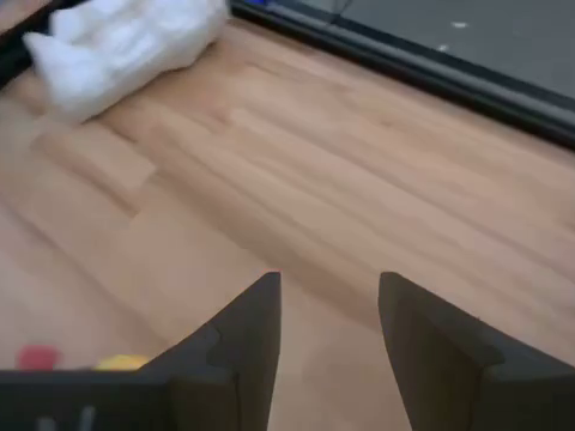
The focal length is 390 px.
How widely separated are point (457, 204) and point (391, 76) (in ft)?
0.615

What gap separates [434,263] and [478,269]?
0.040 metres

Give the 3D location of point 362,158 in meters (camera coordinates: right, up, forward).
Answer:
(0.082, 0.062, 0.421)

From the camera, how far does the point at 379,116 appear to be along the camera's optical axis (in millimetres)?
446

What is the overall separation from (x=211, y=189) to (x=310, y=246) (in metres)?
0.130

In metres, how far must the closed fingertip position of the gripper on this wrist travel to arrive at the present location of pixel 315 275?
0.259

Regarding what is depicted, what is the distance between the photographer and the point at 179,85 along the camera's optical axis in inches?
20.28

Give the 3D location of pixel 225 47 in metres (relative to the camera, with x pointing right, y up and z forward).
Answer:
(-0.085, 0.232, 0.539)

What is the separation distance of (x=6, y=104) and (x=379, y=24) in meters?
1.677

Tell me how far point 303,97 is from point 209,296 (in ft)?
0.861

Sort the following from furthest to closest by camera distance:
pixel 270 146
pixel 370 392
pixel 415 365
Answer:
pixel 270 146 > pixel 370 392 > pixel 415 365

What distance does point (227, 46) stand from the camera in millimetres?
540

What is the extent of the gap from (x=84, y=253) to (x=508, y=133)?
47.0cm

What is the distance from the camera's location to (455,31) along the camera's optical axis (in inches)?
67.22

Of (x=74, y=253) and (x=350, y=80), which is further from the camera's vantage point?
(x=350, y=80)

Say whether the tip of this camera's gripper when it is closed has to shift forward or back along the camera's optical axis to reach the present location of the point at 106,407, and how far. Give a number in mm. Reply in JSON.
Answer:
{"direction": "back", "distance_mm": 73}

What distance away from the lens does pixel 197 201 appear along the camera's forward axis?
422 mm

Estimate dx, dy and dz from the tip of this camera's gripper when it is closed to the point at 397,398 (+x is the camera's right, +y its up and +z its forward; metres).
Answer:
(0.074, -0.128, 0.198)

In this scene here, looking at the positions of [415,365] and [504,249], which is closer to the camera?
[415,365]

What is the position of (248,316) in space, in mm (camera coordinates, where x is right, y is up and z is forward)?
(-8, -20, 76)

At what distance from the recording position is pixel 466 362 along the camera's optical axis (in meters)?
0.062

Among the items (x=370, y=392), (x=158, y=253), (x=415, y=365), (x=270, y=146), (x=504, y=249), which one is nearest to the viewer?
(x=415, y=365)

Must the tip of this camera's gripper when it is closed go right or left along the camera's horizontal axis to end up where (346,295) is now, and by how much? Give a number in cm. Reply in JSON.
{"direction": "right", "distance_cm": 4.0}

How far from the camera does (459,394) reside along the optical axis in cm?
6.5

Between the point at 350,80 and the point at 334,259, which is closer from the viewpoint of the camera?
the point at 334,259

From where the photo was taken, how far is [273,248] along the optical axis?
15.07 inches

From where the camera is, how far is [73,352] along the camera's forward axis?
0.359m
